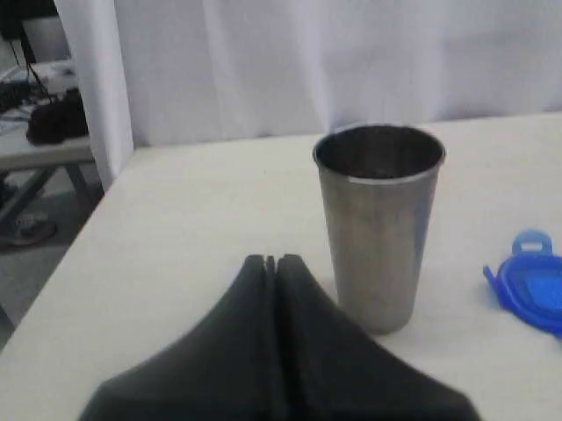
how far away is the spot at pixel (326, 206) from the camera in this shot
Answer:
0.307 m
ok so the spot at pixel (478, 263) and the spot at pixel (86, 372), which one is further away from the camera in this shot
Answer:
The spot at pixel (478, 263)
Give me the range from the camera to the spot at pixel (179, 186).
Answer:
0.569 m
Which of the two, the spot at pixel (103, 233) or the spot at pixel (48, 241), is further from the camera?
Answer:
The spot at pixel (48, 241)
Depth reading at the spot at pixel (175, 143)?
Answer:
0.687 m
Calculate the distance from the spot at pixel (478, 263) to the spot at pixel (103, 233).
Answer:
0.391 m
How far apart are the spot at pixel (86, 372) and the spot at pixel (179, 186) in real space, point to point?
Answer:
0.279 m
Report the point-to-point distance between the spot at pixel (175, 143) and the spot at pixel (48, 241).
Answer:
1.267 m
